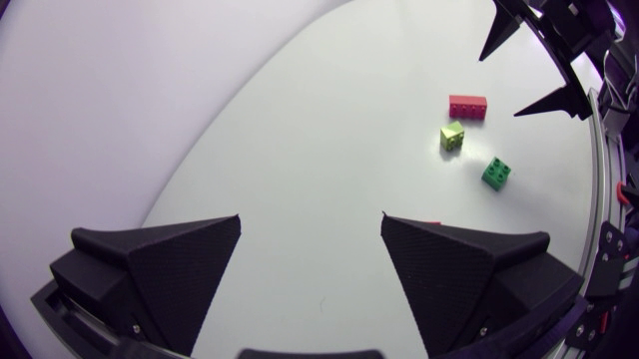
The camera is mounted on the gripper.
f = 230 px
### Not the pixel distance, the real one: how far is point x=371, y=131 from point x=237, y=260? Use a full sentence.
Between point x=371, y=131 and point x=237, y=260, the distance is 30.7 cm.

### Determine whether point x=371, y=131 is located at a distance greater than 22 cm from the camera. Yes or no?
yes

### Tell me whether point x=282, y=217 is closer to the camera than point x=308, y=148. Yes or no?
yes

